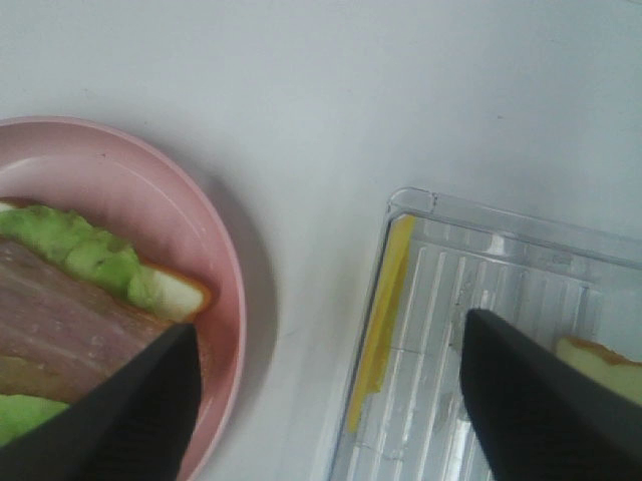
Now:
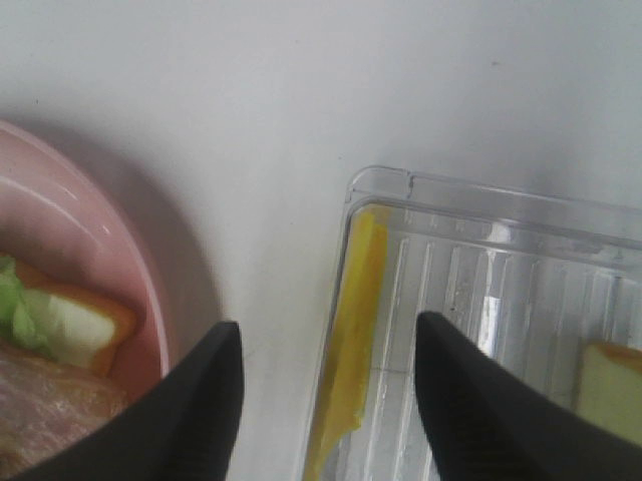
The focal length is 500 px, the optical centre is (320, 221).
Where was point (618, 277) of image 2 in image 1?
[586, 287]
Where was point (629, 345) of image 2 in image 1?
[592, 340]
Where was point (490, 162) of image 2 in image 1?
[491, 192]
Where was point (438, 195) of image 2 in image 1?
[455, 212]
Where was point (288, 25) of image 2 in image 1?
[341, 78]
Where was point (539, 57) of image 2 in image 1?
[532, 115]
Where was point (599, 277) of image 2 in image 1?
[572, 286]
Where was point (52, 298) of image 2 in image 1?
[156, 272]
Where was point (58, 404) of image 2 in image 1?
hidden
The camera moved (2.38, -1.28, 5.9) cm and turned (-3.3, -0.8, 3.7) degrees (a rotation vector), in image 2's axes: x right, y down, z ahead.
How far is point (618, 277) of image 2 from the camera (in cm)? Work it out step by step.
Match in image 1: (586, 287)
Lens distortion: small
Corrected for the turn = (586, 287) rotated by (3.3, 0.8, -3.7) degrees = (596, 241)
Shift in y = 241 - 277 = -36 px
Pixels from centre = 241 - 221 = 20 px
Depth = (focal length · move down - pixels from centre · move ahead) / shift = (500 · (-1.28) - 20 · 5.9) / (-36) = (-640 - 118) / (-36) = -758 / (-36) = 21.1 cm
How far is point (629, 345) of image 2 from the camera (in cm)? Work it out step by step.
Match in image 1: (592, 340)
Lens distortion: small
Corrected for the turn = (592, 340) rotated by (3.3, 0.8, -3.7) degrees = (604, 293)
Shift in y = 293 - 345 = -52 px
Pixels from centre = 293 - 221 = 72 px
Depth = (focal length · move down - pixels from centre · move ahead) / shift = (500 · (-1.28) - 72 · 5.9) / (-52) = (-640 - 424.8) / (-52) = -1064.8 / (-52) = 20.5 cm
